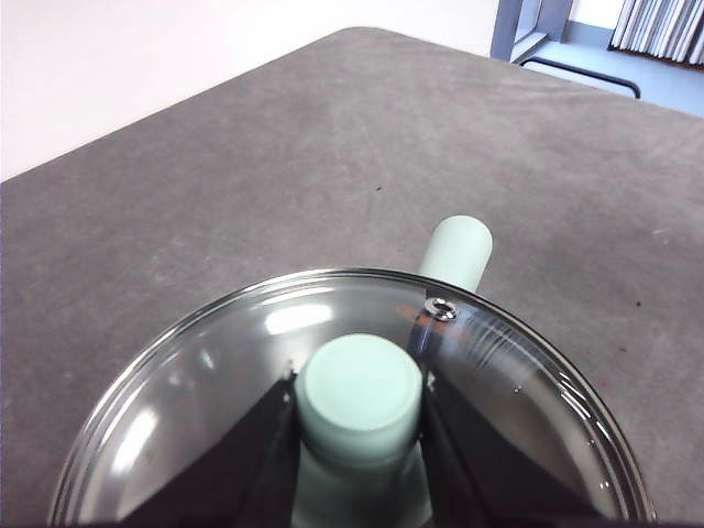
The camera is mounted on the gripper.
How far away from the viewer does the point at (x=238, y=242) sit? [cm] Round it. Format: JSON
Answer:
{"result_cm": 42}
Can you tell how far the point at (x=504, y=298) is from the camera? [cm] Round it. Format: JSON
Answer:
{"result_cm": 38}
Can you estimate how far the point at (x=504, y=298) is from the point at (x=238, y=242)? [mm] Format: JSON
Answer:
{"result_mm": 222}
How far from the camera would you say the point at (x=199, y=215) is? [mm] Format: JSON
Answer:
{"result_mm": 447}
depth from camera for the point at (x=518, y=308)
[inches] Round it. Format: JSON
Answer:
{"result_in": 15}
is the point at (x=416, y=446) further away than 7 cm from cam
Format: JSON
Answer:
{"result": true}
